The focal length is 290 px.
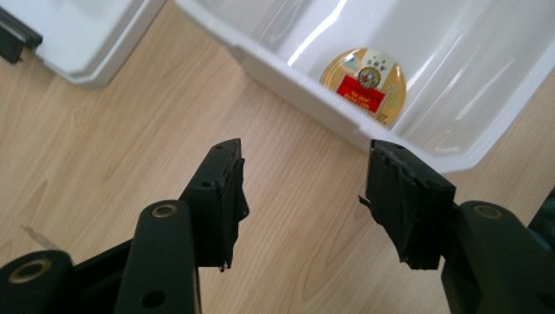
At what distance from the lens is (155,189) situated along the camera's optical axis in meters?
0.273

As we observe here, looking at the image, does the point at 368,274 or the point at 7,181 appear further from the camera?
the point at 7,181

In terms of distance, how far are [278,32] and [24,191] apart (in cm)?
30.0

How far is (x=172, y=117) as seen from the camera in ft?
0.896

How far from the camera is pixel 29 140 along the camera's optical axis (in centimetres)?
28.8

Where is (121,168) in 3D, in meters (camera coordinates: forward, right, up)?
(0.277, -0.153, -0.011)

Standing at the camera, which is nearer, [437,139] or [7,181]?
[437,139]

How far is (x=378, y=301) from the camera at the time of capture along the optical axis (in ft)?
0.822

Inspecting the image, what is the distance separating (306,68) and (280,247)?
0.166 metres

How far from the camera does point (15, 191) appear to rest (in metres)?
0.288

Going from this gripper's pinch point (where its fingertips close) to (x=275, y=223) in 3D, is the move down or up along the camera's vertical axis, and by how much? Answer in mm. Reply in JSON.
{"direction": "down", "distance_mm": 58}

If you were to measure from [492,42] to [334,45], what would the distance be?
13.7 centimetres

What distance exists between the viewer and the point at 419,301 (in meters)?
0.248

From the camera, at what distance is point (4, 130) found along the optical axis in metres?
0.291

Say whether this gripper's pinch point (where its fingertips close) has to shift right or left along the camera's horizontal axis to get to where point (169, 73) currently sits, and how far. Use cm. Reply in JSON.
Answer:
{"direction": "left", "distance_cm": 11.5}

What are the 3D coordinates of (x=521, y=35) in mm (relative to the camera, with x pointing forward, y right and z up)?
(244, 211, 105)

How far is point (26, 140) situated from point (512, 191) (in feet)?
1.521

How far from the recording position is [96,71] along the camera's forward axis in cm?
26.4

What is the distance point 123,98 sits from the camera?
0.915 ft

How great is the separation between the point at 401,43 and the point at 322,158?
0.125 m

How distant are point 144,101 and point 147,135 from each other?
0.110 feet

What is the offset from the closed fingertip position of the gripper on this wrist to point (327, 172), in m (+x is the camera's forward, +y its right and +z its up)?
(0.146, 0.036, -0.011)

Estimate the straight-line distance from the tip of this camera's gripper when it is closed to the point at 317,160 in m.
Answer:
0.150

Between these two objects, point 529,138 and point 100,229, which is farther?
point 100,229

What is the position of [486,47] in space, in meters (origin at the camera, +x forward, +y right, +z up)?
(0.246, 0.182, 0.096)
